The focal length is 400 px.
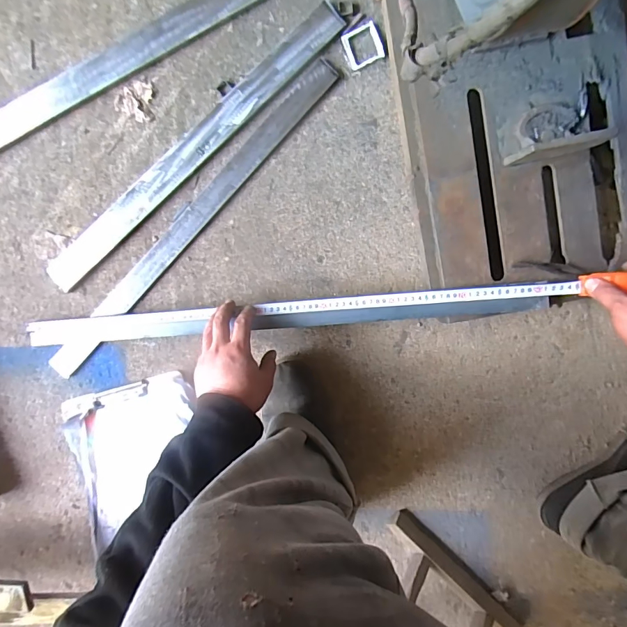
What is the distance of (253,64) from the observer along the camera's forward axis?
0.60 m

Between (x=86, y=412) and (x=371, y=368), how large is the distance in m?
0.48

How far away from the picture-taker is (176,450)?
44.7 centimetres

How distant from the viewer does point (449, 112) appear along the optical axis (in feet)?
1.76

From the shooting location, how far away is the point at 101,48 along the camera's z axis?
1.976 ft

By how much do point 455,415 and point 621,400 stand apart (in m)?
0.26

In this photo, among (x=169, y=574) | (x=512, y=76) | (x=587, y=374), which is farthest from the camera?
(x=587, y=374)

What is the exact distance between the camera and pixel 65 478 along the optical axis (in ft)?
2.27

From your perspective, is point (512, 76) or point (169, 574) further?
point (512, 76)

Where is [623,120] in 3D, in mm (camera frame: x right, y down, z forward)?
(419, -260, 539)

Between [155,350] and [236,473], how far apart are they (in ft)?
1.31

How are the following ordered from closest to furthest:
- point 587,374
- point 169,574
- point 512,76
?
point 169,574, point 512,76, point 587,374

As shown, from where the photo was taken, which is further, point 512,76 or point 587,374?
point 587,374

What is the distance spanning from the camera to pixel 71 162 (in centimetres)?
63.2

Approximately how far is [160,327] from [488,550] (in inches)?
25.63

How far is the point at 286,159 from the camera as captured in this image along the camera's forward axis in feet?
2.03

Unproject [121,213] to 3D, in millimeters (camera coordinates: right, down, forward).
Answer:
(-302, -157, 629)

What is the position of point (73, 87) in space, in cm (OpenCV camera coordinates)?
(-36.5, -34.4, 60.8)

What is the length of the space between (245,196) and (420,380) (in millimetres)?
403

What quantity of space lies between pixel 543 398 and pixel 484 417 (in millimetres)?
97

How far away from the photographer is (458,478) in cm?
65.2

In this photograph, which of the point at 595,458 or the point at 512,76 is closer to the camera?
the point at 512,76

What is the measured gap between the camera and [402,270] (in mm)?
627
